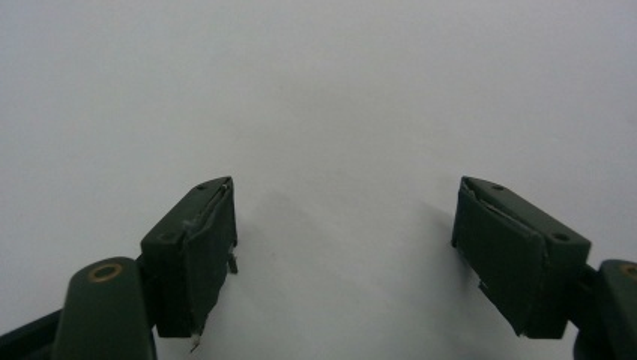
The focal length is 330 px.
**Which is closer to where the photo was taken from, the spot at [380, 302] or the spot at [356, 92]? Answer in a sentence.**
That's the spot at [380, 302].

**Depth to the spot at [341, 132], please. Answer in a sentence.**
I'd say 12.8 centimetres.

**I'd like to know which is nearer the camera: the spot at [621, 228] or the spot at [463, 21]. Tell me briefly.**
Closer: the spot at [621, 228]

